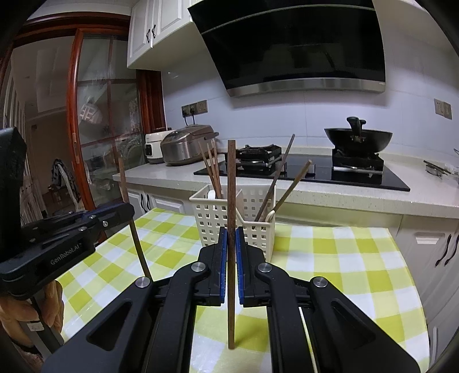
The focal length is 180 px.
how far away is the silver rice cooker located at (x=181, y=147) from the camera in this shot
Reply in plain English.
Around 908 millimeters.
